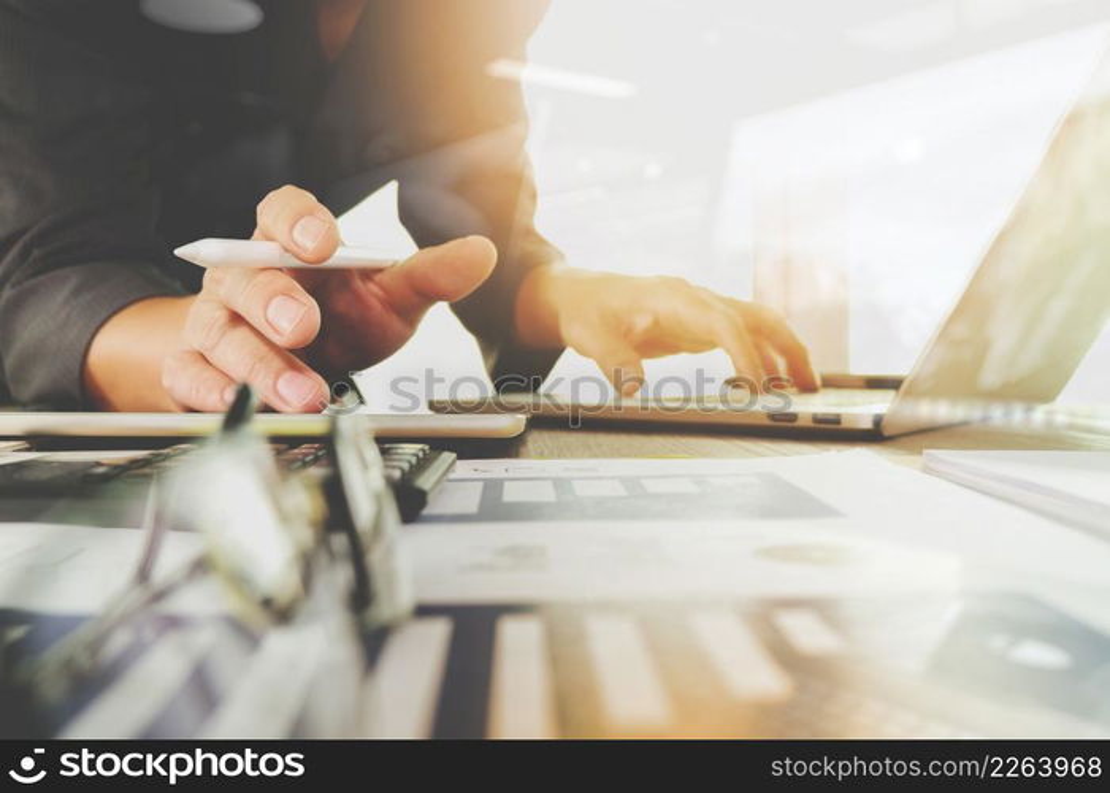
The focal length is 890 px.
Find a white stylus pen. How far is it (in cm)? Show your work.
Location: (279, 256)
Opposite edges: (173, 252), (406, 257)
Size in pixels = √((406 - 173)² + (257 - 252)²) = 233 px
Physical size ≈ 15.0 cm
Depth = focal length × physical size / size in pixels = 890 × 15.0 / 233 = 57.3 cm
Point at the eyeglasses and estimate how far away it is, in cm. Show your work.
Location: (264, 538)
Opposite edges: (32, 671), (390, 490)
Size in pixels = √((390 - 32)² + (671 - 490)²) = 401 px
Physical size ≈ 11.3 cm
Depth = focal length × physical size / size in pixels = 890 × 11.3 / 401 = 25.1 cm
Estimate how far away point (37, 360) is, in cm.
79.2
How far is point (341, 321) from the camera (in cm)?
80.3
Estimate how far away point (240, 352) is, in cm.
62.2
